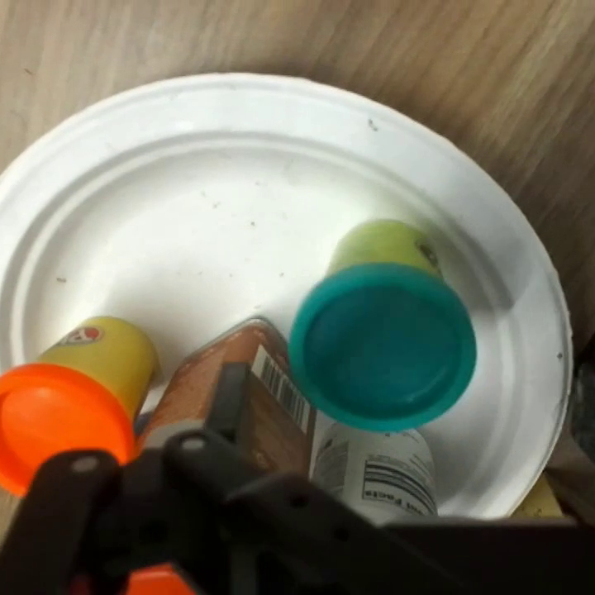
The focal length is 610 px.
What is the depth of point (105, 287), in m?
0.226
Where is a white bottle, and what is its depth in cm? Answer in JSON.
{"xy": [373, 469], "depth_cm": 20.6}
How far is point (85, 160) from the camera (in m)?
0.187
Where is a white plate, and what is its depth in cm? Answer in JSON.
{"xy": [167, 216], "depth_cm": 21.1}
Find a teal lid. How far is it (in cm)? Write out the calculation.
Position in the image: (383, 349)
Edges: (289, 347), (475, 347)
Apparent size = 475 - 289 = 186 px
Physical size ≈ 4.9 cm
Distance from the camera = focal length × physical size / apparent size = 610 × 4.9 / 186 = 16.1 cm
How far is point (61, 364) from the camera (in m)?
0.190
